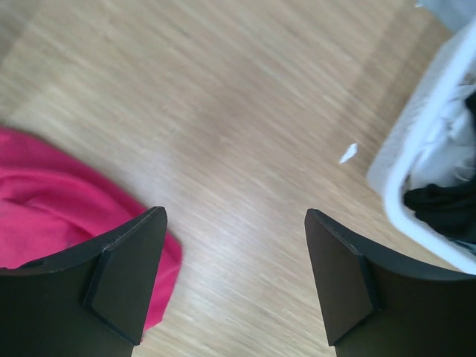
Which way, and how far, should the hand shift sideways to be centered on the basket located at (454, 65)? 17.9 centimetres to the right.
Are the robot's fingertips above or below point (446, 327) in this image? Above.
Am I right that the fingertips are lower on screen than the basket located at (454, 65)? Yes.
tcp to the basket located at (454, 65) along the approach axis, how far About 14.2 centimetres.
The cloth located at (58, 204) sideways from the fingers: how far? 15.6 centimetres to the left.
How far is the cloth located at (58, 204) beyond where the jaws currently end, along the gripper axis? About 6.2 centimetres.
